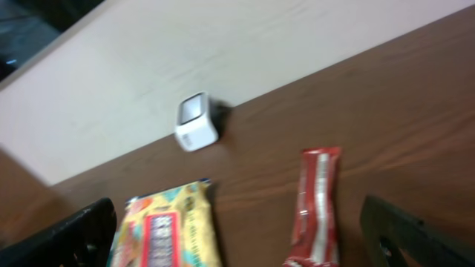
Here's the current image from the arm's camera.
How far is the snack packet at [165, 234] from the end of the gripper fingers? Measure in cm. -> 24.3
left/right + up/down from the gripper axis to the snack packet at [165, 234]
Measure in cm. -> 8.8 to the left, then 17.1 down
